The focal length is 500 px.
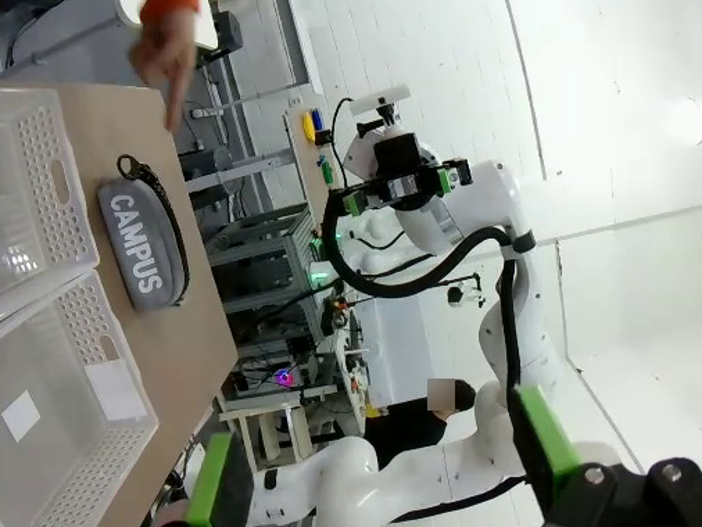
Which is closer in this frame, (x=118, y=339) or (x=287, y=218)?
(x=118, y=339)

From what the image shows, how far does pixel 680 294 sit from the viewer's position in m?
3.851

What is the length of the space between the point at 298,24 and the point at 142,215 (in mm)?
2694

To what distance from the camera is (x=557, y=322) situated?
4.067 meters

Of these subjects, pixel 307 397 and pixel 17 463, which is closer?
pixel 17 463

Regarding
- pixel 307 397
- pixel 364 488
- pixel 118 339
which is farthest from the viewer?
pixel 307 397

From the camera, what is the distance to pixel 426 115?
3691 mm

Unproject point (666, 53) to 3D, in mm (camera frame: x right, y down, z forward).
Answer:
(2541, -1725, 3269)

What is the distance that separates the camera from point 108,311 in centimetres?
53.5

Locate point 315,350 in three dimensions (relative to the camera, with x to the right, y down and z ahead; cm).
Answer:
(-20.0, 48.8, 281.0)

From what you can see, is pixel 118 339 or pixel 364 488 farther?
pixel 364 488

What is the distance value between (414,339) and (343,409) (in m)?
0.758

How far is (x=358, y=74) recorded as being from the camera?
11.966 feet

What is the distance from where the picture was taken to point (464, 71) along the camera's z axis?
11.681ft

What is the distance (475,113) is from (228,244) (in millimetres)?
2141

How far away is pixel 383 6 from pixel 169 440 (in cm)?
357.2

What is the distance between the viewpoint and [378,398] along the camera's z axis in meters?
2.555

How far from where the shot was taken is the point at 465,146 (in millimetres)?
3732

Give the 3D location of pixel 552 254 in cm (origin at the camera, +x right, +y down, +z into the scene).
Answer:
(164.6, -7.9, 389.1)

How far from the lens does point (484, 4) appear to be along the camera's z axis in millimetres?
3383

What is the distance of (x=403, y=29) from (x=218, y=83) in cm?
145.2

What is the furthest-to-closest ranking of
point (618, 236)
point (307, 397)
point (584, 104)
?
point (618, 236) > point (584, 104) > point (307, 397)

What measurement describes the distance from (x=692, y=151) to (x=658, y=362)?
5.929 ft
